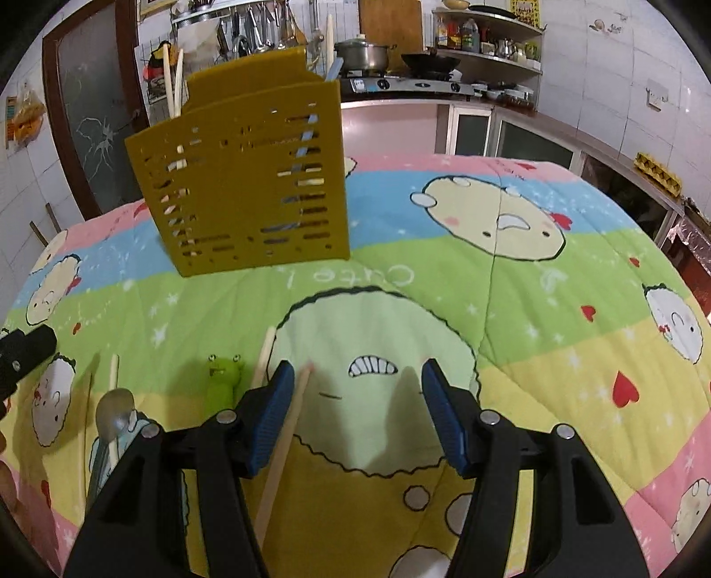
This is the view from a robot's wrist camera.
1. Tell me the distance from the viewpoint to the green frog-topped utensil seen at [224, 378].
126 mm.
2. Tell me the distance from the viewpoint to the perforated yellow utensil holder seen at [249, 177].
156 mm.
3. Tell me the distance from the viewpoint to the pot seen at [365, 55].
863 mm.
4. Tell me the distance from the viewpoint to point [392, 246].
208 mm.
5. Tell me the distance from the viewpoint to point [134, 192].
1095 mm.
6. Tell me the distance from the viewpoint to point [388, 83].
905 mm.
